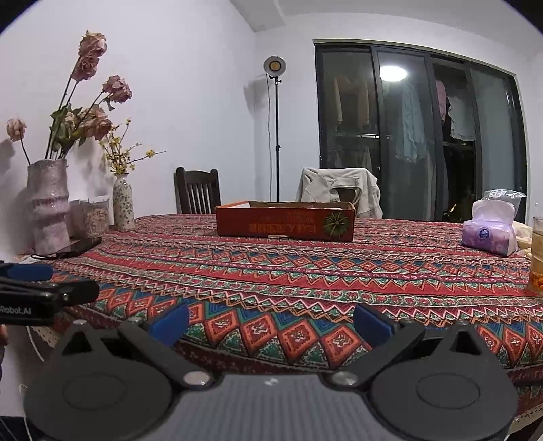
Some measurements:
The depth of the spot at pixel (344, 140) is seven feet.
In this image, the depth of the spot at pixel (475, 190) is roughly nine feet.
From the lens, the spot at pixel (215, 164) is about five feet away.
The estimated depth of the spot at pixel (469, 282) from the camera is one foot.
